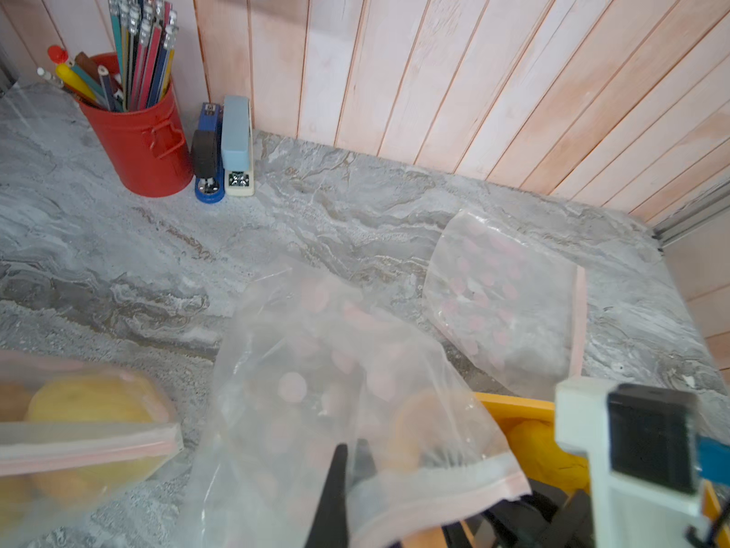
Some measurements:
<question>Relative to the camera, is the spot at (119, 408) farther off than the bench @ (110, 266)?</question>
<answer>Nope.</answer>
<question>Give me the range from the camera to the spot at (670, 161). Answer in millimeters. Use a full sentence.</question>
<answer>In camera coordinates, the spot at (670, 161) has a depth of 544 mm.</answer>
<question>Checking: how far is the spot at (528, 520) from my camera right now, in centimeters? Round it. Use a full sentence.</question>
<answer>Relative to the camera, the spot at (528, 520) sits at a depth of 17 cm.</answer>
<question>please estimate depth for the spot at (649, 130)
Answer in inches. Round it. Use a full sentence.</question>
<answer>The range from the camera to the spot at (649, 130) is 20 in.</answer>
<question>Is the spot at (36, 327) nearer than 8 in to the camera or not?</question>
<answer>Nope.</answer>
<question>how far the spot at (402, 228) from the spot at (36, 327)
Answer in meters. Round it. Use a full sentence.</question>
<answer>distance from the spot at (402, 228) to the spot at (36, 327) is roughly 0.44 m</answer>
